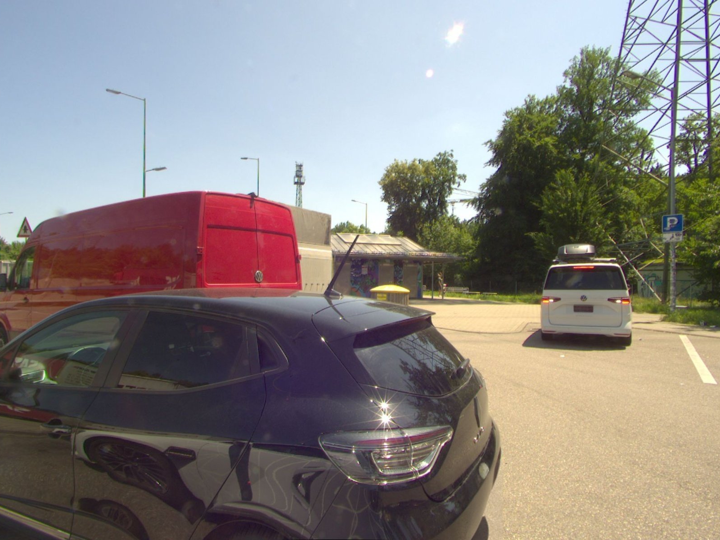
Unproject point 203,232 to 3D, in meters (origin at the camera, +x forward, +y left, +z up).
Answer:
(4.86, 1.76, 0.40)

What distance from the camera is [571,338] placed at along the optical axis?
1203cm

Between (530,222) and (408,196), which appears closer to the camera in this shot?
(530,222)

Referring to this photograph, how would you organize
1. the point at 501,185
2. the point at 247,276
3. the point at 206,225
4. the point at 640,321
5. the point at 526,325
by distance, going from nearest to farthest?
1. the point at 206,225
2. the point at 247,276
3. the point at 526,325
4. the point at 640,321
5. the point at 501,185

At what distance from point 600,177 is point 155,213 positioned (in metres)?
55.7

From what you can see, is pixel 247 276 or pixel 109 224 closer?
pixel 247 276

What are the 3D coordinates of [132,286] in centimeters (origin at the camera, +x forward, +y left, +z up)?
(535, 285, -20)

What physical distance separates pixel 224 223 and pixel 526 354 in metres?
6.91

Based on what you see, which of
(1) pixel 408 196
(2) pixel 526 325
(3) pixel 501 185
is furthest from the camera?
(1) pixel 408 196

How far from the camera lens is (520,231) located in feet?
163

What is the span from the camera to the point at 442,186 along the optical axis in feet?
211

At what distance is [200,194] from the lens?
492cm

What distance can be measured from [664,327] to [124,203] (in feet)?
51.9

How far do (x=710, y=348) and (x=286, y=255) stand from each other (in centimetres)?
1010

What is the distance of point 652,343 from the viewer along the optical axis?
11.0 metres

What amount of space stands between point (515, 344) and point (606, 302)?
6.95 ft

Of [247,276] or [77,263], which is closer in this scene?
[247,276]

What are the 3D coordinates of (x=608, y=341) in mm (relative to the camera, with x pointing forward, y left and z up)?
(11295, -6107, -1710)

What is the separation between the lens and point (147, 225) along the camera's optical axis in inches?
210

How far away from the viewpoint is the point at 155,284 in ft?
16.8

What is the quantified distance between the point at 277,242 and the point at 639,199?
62968 millimetres

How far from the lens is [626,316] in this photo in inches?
393

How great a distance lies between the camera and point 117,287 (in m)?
5.53
